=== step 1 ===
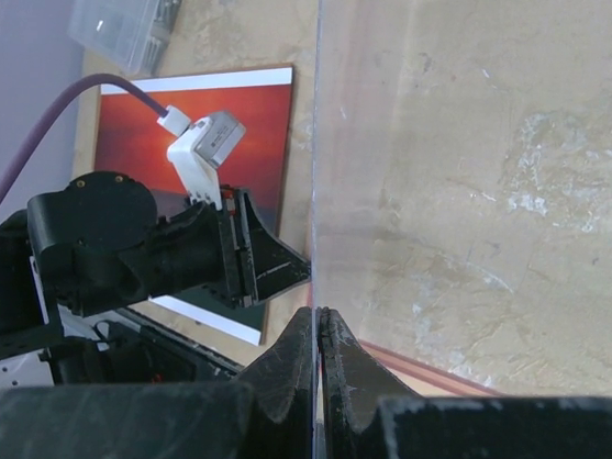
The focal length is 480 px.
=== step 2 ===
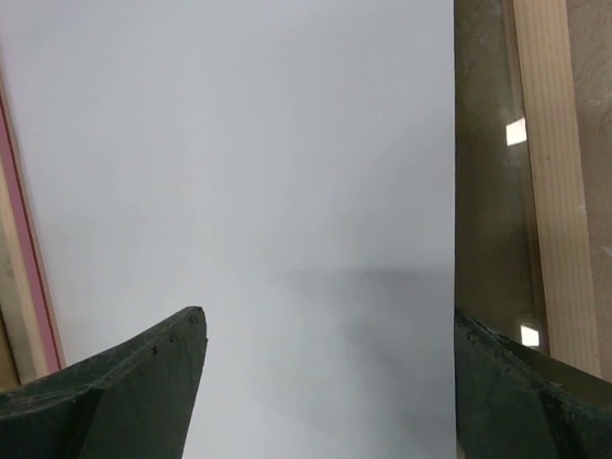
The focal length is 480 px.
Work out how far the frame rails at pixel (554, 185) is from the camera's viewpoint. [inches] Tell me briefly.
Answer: About 6.6 inches from the camera.
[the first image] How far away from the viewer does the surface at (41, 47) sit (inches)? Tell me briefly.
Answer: Maybe 29.9 inches.
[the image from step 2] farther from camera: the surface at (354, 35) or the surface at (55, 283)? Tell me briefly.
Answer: The surface at (55, 283), it's more distant.
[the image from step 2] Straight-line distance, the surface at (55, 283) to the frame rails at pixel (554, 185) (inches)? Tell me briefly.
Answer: 12.4 inches
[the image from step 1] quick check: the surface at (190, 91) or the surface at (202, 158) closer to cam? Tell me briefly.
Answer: The nearer one is the surface at (202, 158).
